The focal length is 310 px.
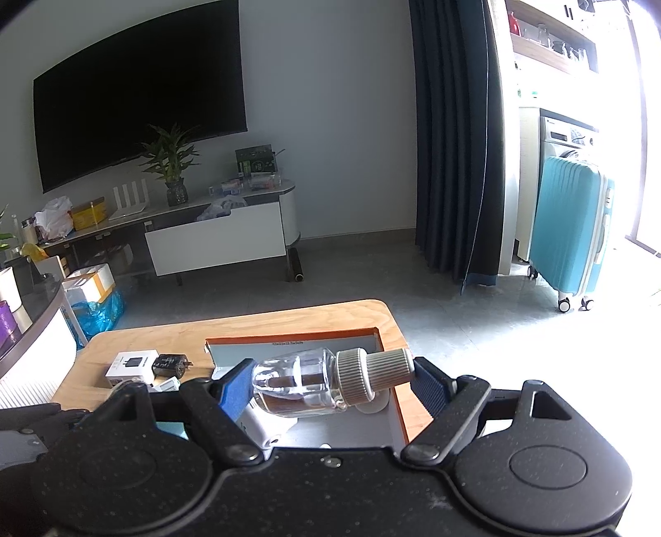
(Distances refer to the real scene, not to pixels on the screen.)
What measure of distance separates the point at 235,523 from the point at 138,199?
1.681m

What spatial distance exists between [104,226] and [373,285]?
126.4cm

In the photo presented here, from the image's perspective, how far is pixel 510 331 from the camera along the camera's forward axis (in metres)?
0.933

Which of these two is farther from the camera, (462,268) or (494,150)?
(462,268)

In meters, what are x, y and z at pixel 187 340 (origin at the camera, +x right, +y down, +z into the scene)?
(-0.224, 0.079, 0.433)

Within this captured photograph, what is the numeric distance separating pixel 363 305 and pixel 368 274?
0.898 m

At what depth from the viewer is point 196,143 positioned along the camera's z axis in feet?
4.185

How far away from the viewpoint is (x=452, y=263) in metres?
1.262

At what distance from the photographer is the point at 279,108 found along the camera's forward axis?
4.165 ft

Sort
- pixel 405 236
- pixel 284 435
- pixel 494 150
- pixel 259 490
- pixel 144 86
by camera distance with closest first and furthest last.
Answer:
pixel 259 490
pixel 284 435
pixel 494 150
pixel 144 86
pixel 405 236

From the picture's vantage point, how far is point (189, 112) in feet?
3.792

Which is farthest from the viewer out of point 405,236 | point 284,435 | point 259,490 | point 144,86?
point 405,236

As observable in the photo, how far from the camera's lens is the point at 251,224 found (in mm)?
1115

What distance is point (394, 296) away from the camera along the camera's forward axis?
120.1cm

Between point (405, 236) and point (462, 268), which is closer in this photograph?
point (462, 268)

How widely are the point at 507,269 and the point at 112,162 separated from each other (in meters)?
1.995

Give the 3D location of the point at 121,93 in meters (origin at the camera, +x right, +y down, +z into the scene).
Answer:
(-1.046, -0.971, 1.014)

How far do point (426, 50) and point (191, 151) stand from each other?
1150mm

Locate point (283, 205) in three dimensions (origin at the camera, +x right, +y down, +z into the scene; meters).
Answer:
(-0.196, -0.332, 1.184)

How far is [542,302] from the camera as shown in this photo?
1.060 m

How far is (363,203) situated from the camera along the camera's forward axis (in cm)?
156.2

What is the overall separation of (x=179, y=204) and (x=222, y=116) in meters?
0.458
